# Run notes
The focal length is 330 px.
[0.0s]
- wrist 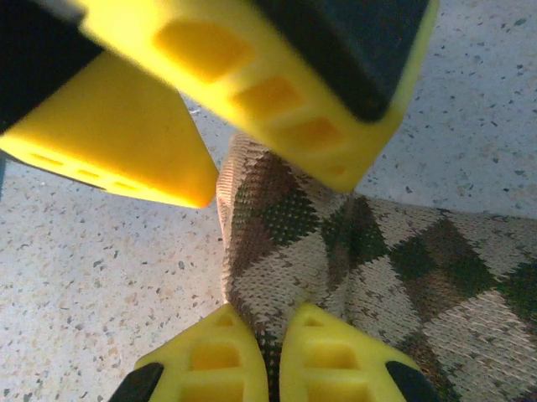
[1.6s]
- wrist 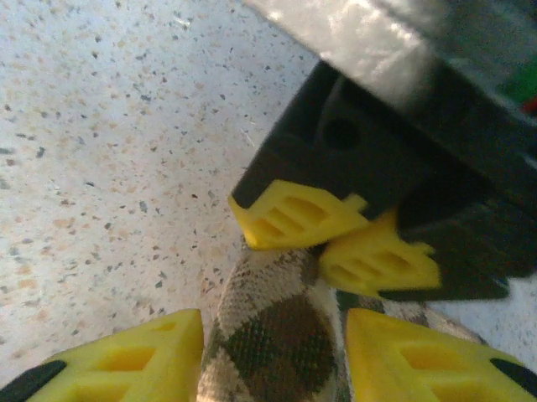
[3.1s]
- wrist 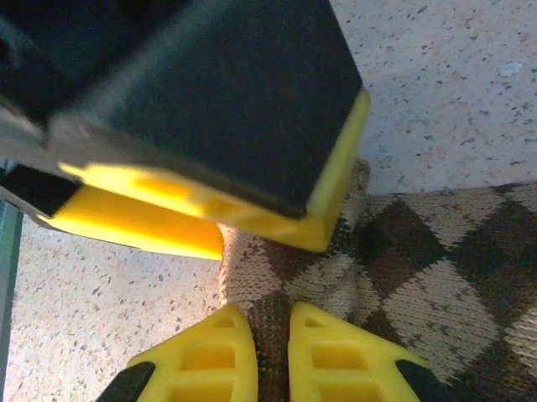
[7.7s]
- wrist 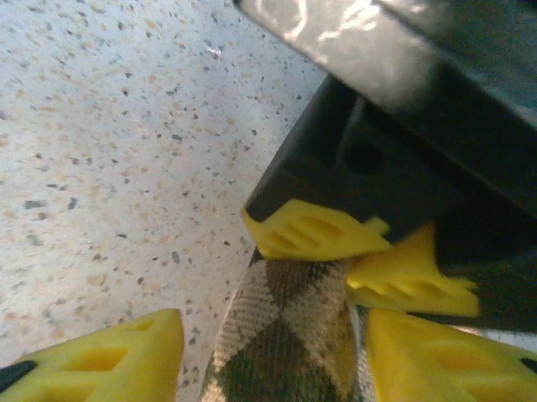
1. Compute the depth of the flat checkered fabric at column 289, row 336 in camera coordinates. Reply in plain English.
The photo places the flat checkered fabric at column 289, row 336 at a depth of 8.6 cm.
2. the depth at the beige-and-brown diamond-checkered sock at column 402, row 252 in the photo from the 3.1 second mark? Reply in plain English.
The distance between the lens and the beige-and-brown diamond-checkered sock at column 402, row 252 in the photo from the 3.1 second mark is 10.6 cm.
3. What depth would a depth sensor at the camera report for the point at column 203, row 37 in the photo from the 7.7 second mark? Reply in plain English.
The estimated depth of the point at column 203, row 37 in the photo from the 7.7 second mark from the camera is 15.0 cm.
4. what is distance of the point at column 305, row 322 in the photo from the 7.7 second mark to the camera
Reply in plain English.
The camera depth at the point at column 305, row 322 in the photo from the 7.7 second mark is 8.6 cm.
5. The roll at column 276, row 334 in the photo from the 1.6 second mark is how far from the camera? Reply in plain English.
Measured from the camera, the roll at column 276, row 334 in the photo from the 1.6 second mark is 8.8 cm away.
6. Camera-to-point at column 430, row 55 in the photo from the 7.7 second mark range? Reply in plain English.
The photo places the point at column 430, row 55 in the photo from the 7.7 second mark at a depth of 3.1 cm.
